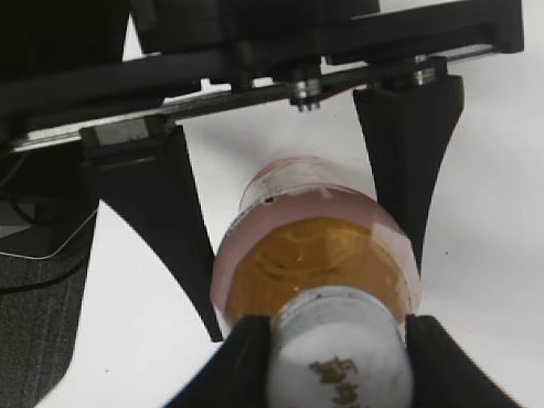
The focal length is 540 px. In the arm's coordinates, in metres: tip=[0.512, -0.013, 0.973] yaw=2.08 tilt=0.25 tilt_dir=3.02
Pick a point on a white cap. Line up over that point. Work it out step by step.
White cap: at (339, 382)
Going straight down, the gripper lands at: (339, 358)
Error right in the image ≈ -0.003 m
Error up in the image ≈ 0.005 m (as if seen from straight overhead; perspective puts the point's pixel below the landing spot)
Image right, in the arm's axes = (cos(yaw), sin(yaw)) = (cos(2.08), sin(2.08)) = (-0.487, 0.873)
Image up, in the arm's axes = (-sin(yaw), cos(yaw)) = (-0.873, -0.487)
Move = error right × image right + error up × image up = -0.003 × (-0.487, 0.873) + 0.005 × (-0.873, -0.487) = (-0.003, -0.005) m
Target = tip + move = (0.512, -0.013) + (-0.003, -0.005) = (0.509, -0.018) m
Length of the move = √((-0.003)² + (-0.005)²) = 0.006 m
Already lined up (within 0.02 m)? 0.006 < 0.02, so yes
